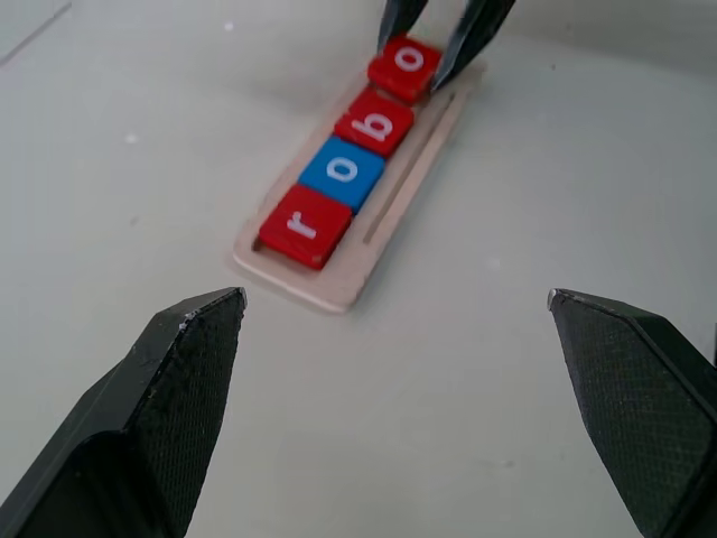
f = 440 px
The distance from the camera to pixel x=147, y=193 is 20.2cm.
Between pixel x=295, y=197 and pixel x=247, y=86, the lens is nearest to pixel x=295, y=197.
The photo places pixel x=337, y=298 at a depth of 17.9cm.
The difference in camera distance, pixel x=279, y=133 minus pixel x=114, y=520, is 15.9cm.
The distance from the camera to pixel x=397, y=178 is 20.2cm.
Measured point to point, pixel x=247, y=86 and pixel x=279, y=133 are 3.8cm apart.
